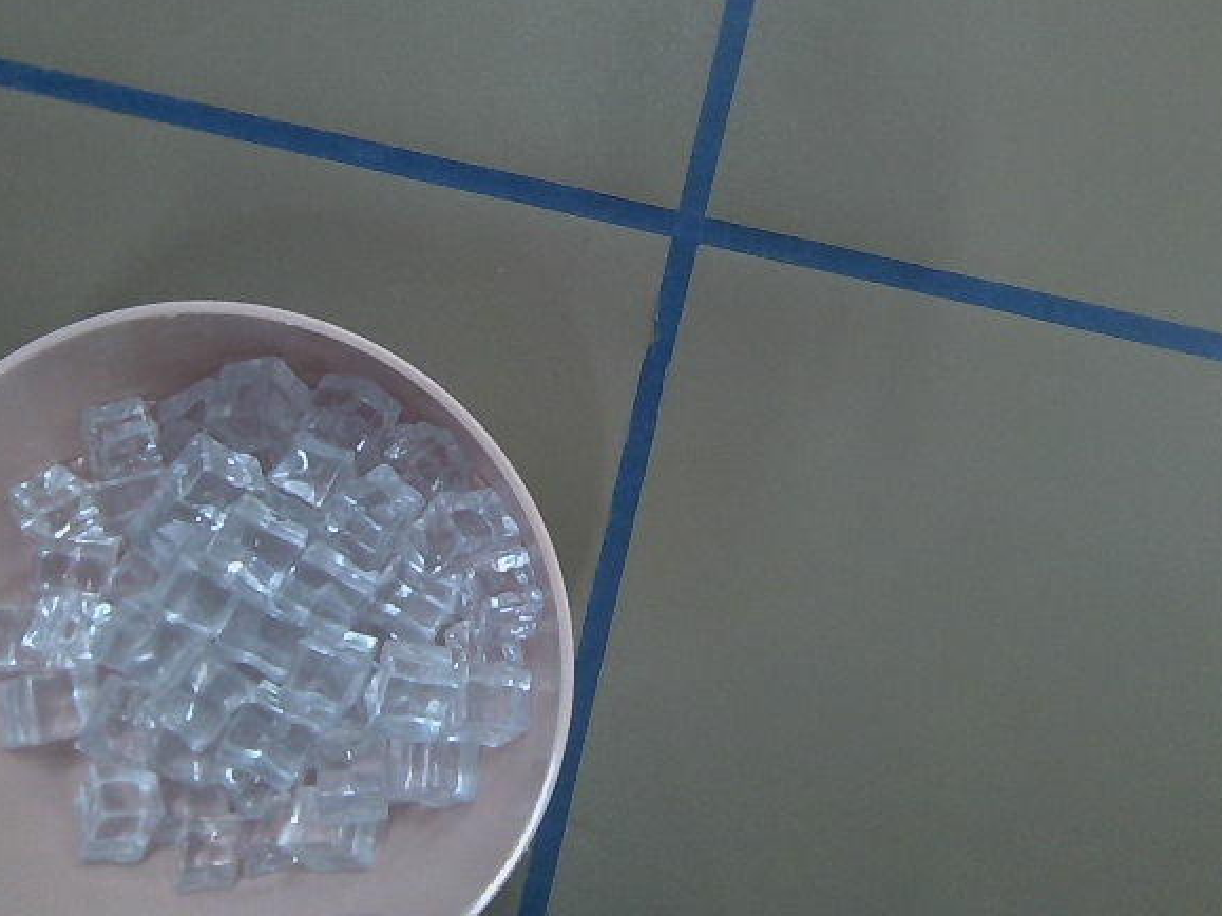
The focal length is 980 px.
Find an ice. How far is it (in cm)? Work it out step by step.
Location: (119, 805)
Endpoints: (120, 767), (120, 862)
Size in pixels = 862 - 767 = 95 px
Real size: about 3.0 cm
Depth = focal length * real size / size in pixels = 980 * 3.0 / 95 = 30.9 cm
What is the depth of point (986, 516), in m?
0.365
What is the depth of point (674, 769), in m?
0.366
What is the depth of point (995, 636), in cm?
36.6
